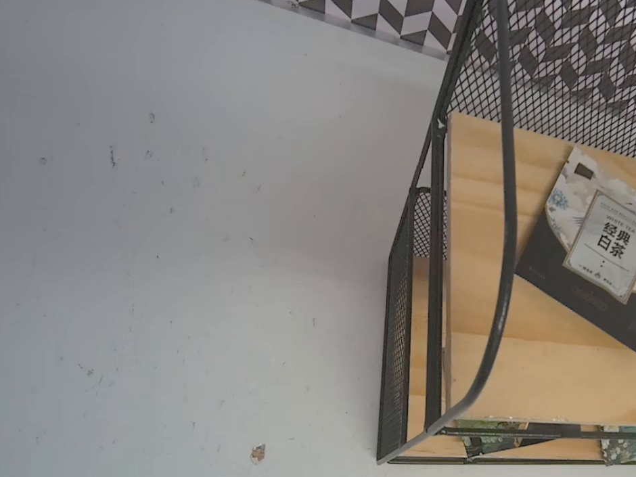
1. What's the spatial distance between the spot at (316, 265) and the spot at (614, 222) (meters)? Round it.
~0.23 m
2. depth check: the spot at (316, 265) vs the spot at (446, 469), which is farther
The spot at (316, 265) sits farther back.
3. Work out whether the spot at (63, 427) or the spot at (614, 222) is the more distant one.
The spot at (63, 427) is the farther one.
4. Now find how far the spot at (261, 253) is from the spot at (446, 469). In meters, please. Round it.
About 0.21 m.
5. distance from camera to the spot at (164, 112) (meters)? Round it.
Roughly 0.43 m from the viewpoint.
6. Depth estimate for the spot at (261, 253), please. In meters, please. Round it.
Roughly 0.38 m.
